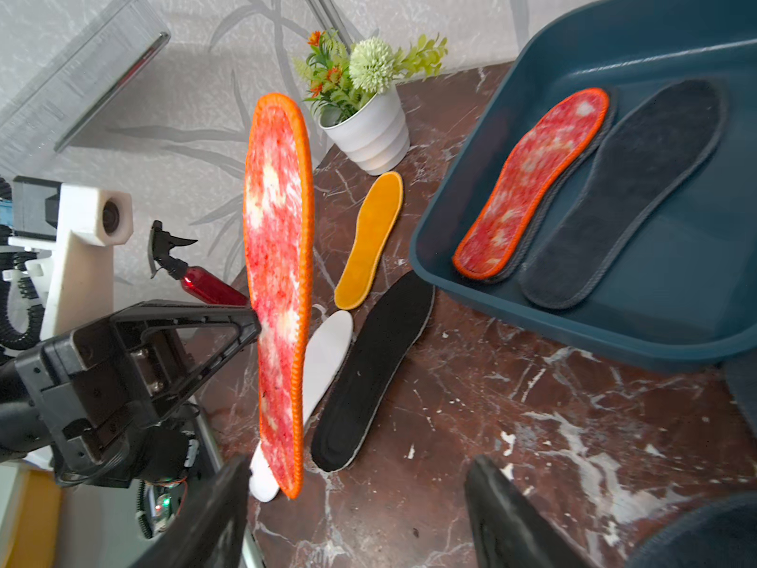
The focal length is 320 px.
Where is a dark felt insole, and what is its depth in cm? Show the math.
Pixel: (655, 148)
Opposite edges: (526, 297), (712, 82)
Apparent size = sqrt((712 - 526)**2 + (297 - 82)**2) = 284 px
True size ~ 25.0 cm
Distance = focal length * true size / apparent size = 320 * 25.0 / 284 = 28.2 cm
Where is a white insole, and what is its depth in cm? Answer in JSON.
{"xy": [330, 341], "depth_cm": 42.3}
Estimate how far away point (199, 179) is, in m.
0.660
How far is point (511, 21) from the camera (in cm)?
49.5
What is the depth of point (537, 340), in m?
0.284
